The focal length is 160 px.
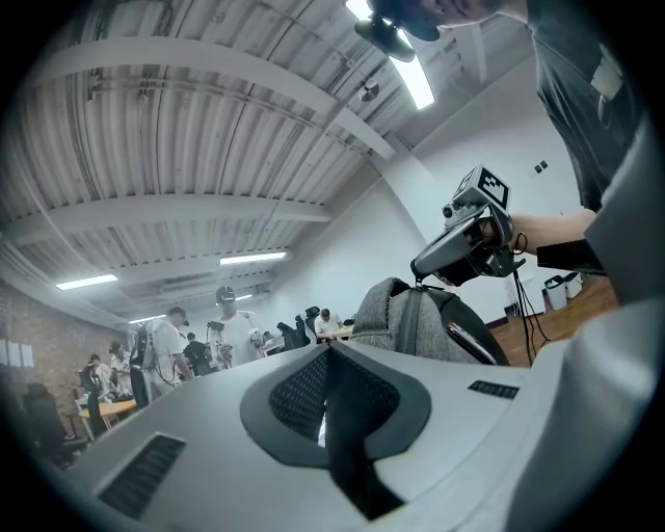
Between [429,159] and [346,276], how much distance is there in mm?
2425

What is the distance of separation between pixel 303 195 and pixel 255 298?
11.505 ft

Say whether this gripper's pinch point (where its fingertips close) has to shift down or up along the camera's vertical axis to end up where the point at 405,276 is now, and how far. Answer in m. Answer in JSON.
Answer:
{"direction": "down", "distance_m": 0.166}

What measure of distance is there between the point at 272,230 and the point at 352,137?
224.4 cm

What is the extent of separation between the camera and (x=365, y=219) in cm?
265.1

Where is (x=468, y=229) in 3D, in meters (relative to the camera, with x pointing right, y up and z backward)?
(0.159, 0.039, -0.143)

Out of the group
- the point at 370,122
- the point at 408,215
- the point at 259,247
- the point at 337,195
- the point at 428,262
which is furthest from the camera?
the point at 259,247

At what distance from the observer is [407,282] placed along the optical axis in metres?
2.257

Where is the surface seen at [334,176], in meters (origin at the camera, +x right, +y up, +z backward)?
(0.085, 1.435, -2.404)

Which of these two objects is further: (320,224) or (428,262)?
(320,224)

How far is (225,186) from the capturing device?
1.689 m

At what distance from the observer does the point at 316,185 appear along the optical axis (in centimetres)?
246.2

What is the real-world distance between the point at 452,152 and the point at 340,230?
225.0cm

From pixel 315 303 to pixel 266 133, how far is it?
343.7 centimetres

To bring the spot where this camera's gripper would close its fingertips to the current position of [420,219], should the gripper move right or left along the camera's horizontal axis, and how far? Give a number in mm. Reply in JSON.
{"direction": "right", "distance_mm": 1175}

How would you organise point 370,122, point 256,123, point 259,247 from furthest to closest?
point 259,247 > point 370,122 > point 256,123

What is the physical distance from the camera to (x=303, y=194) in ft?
8.377

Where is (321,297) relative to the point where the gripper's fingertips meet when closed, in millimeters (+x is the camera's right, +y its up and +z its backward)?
(-180, -766, -3503)

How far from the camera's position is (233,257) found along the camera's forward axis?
2320 millimetres

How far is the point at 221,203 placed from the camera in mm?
1717

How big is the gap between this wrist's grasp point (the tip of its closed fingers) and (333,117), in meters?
1.698

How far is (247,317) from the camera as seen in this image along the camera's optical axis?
4.199ft

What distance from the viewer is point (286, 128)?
136.2 cm

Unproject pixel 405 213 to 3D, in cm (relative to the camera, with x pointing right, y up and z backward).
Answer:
(115.5, 74.2, -216.8)

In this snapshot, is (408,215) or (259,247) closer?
(408,215)

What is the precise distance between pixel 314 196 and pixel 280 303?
3.706m

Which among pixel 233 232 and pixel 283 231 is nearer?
pixel 233 232
